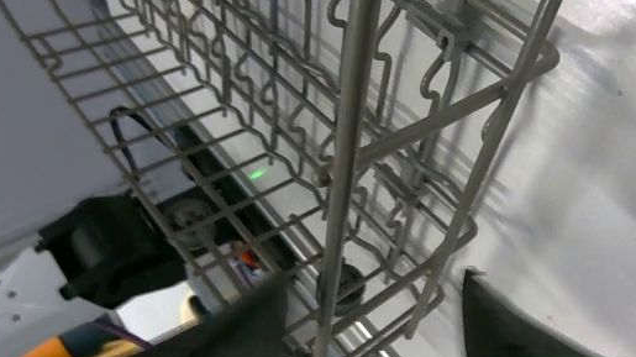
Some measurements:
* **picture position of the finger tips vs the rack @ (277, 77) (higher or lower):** Lower
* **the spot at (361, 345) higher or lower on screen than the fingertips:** Lower
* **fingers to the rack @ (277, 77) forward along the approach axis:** 16.2 cm
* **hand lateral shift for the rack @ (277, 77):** Left by 6.1 cm
